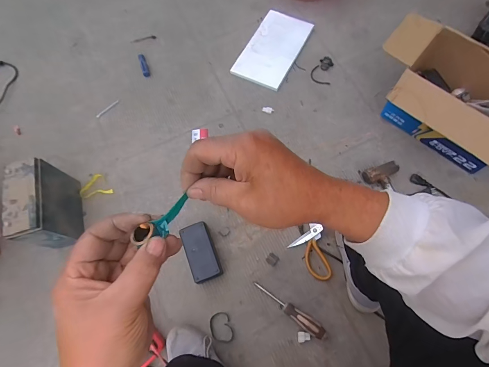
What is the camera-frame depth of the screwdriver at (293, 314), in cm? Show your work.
Opposite edges: (254, 282), (324, 337)
Physical span across the line of sight ≈ 21.4 cm
Span in pixels = sqrt((324 - 254)^2 + (337 - 282)^2) = 89 px
Focal length ≈ 290 px
Distance = focal length * physical span / span in pixels = 290 * 21.4 / 89 = 69.7 cm
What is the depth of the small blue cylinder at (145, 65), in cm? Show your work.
Opposite edges: (141, 54), (147, 77)
Physical span across the line of sight ≈ 8.2 cm
Span in pixels = sqrt((147 - 141)^2 + (77 - 54)^2) = 24 px
Distance = focal length * physical span / span in pixels = 290 * 8.2 / 24 = 99.1 cm
